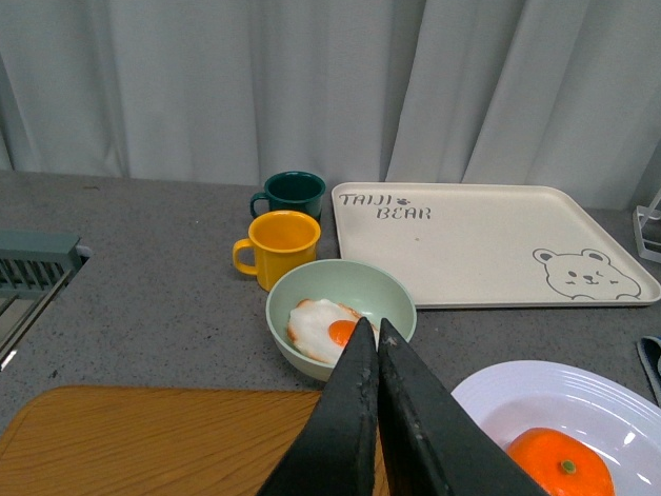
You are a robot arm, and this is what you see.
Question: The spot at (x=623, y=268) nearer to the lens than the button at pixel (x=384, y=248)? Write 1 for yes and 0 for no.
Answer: The camera can't see the button from here.

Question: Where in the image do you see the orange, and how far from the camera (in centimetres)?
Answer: (x=566, y=471), 25.9cm

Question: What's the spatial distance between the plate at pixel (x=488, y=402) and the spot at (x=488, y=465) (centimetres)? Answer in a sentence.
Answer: The estimated distance from the spot at (x=488, y=465) to the plate at pixel (x=488, y=402) is 31.4cm.

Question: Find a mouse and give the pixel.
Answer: No mouse in view, so I can't say.

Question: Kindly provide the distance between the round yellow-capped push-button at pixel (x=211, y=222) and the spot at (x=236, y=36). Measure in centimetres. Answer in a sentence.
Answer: I'd need a view that shows the round yellow-capped push-button, and this one doesn't.

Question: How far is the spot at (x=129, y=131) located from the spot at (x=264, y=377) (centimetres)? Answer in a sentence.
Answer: Between the spot at (x=129, y=131) and the spot at (x=264, y=377), the distance is 45.8cm.

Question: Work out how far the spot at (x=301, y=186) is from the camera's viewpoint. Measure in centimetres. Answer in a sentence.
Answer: Relative to the camera, the spot at (x=301, y=186) sits at a depth of 56.1cm.

